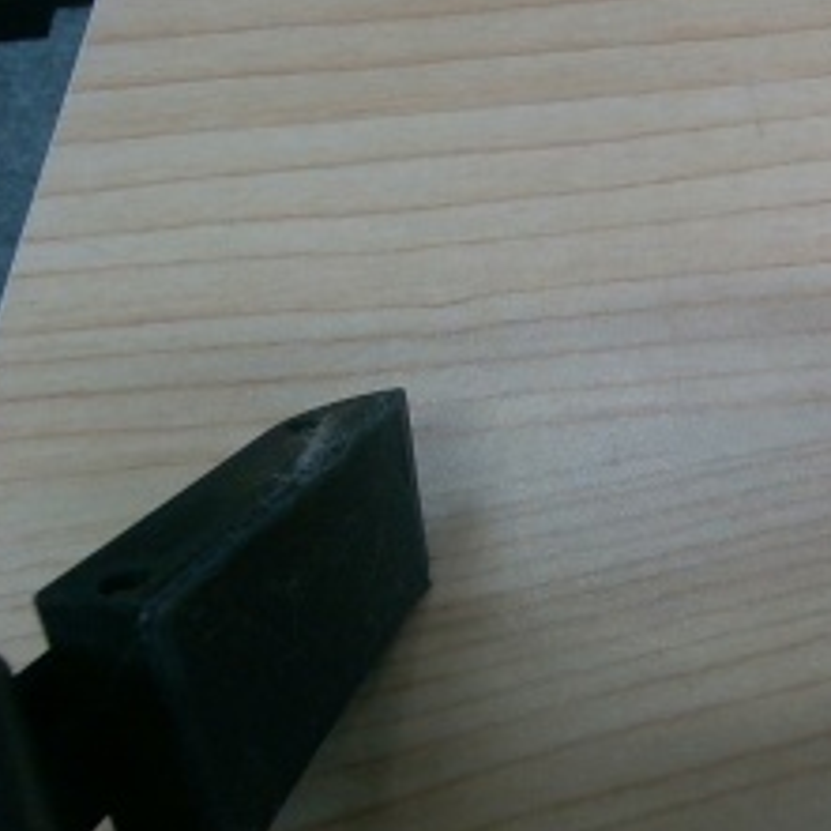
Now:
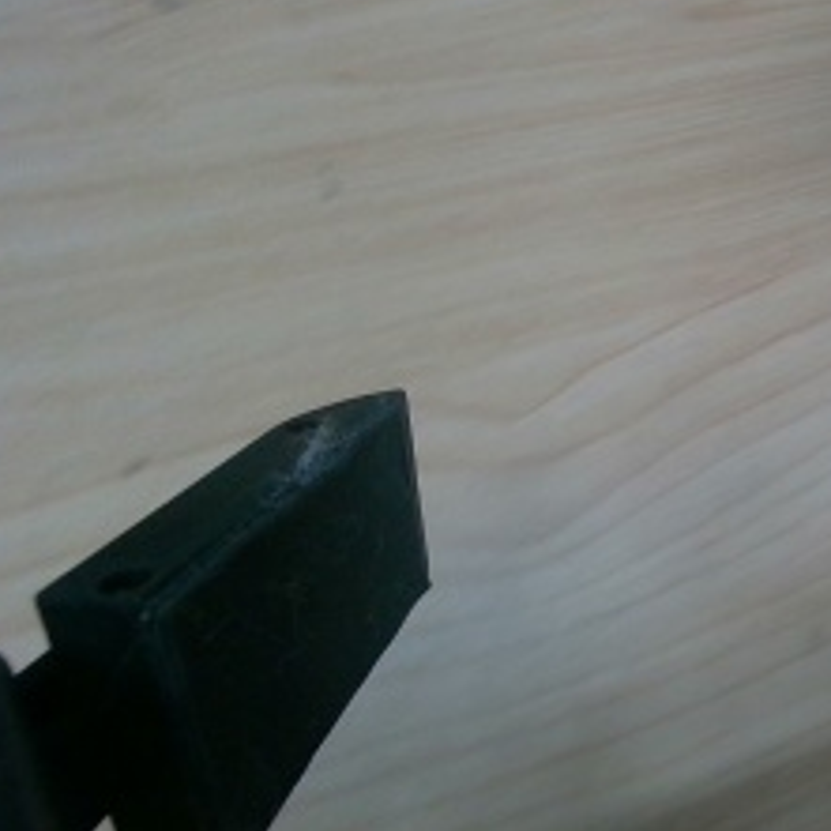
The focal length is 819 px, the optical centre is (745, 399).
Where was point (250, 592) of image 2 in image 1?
on the gripper
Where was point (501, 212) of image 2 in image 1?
out of view
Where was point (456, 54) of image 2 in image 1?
out of view
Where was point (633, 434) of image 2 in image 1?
out of view
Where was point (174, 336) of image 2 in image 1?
out of view
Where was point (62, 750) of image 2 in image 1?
on the gripper
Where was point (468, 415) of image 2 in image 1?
out of view
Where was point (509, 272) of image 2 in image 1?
out of view
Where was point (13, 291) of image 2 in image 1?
out of view
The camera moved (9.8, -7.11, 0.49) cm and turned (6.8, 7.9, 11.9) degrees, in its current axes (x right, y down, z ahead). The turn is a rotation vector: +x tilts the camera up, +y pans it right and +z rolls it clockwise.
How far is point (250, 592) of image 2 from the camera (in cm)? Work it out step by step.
In image 1: it moves with the camera, so can't triangulate
Depth ≈ 6.1 cm
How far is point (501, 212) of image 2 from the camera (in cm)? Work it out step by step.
In image 1: out of view, so can't triangulate
Depth ≈ 17.9 cm
